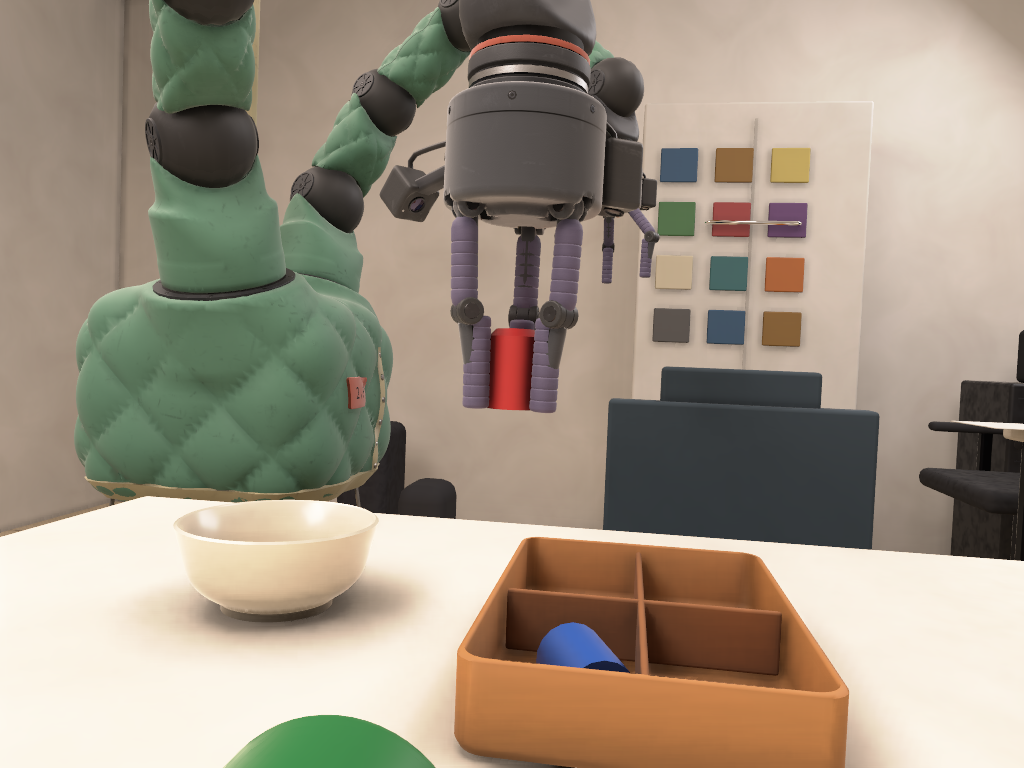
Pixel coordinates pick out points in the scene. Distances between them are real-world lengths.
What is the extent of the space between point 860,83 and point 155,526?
12.291ft

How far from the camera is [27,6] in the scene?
336.9 centimetres

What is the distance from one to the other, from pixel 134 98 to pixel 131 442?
3823 mm

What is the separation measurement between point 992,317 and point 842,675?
3.691 m

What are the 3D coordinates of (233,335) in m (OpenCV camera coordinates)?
(-0.319, -0.056, 0.862)

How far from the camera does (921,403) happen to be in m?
3.453

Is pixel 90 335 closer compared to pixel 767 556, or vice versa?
pixel 767 556

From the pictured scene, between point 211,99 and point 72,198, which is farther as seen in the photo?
point 72,198

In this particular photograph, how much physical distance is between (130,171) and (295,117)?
38.07 inches

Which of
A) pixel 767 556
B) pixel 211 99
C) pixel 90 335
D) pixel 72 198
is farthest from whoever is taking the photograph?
pixel 72 198

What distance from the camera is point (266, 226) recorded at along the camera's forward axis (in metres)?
0.886

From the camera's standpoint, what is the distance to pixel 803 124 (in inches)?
119.31

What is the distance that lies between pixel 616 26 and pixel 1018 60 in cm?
179.4

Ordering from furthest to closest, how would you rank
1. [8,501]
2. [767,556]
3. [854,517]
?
[8,501]
[854,517]
[767,556]

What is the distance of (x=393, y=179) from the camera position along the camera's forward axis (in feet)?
1.462

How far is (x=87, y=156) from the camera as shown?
3778 mm

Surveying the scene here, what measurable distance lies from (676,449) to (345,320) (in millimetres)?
614

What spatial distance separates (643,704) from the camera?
0.245m

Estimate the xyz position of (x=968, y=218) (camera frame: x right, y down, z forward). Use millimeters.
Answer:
(2063, -748, 3398)

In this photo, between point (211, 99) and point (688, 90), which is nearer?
point (211, 99)

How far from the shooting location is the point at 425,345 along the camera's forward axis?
3.803 meters

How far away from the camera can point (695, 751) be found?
243 millimetres

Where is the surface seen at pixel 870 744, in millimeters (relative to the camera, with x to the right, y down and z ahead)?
(132, 133, 277)
